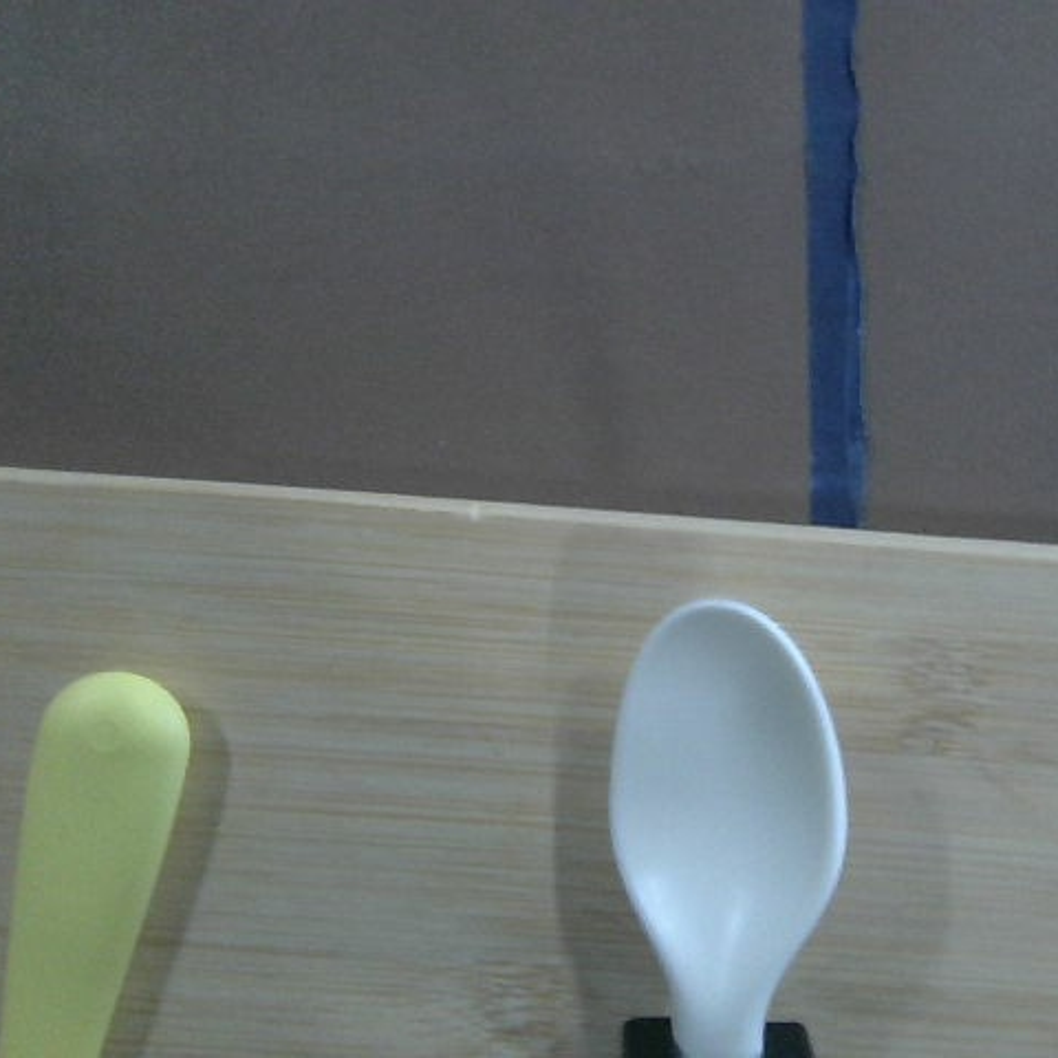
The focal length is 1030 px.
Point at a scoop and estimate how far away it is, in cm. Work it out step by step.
Position in the image: (728, 821)
Edge pixels: (611, 828), (845, 828)
Apparent span = 845 - 611 = 234 px
Actual span ~ 3.3 cm
Depth = focal length * actual span / apparent span = 1030 * 3.3 / 234 = 14.5 cm
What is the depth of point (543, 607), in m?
0.16
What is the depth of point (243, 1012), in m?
0.16
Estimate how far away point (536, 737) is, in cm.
16.2
